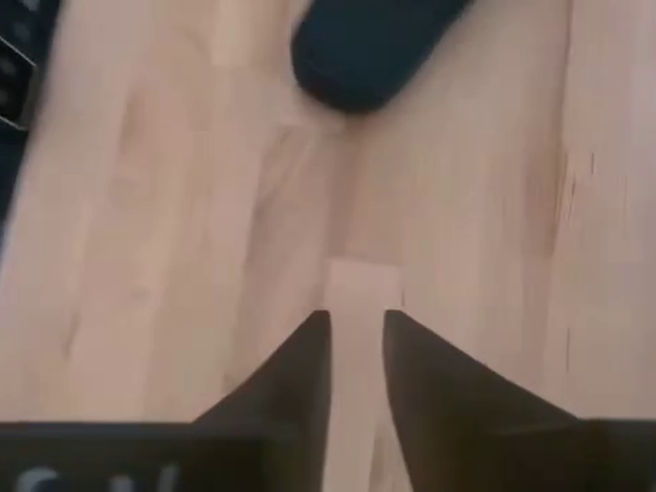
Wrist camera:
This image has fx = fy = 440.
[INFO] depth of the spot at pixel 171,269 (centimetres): 26.6
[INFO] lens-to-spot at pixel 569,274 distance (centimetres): 26.9
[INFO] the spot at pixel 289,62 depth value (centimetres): 28.7
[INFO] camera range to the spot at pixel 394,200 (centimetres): 27.5
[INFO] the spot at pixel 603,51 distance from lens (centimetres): 29.0
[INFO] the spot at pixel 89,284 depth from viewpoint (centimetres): 26.4
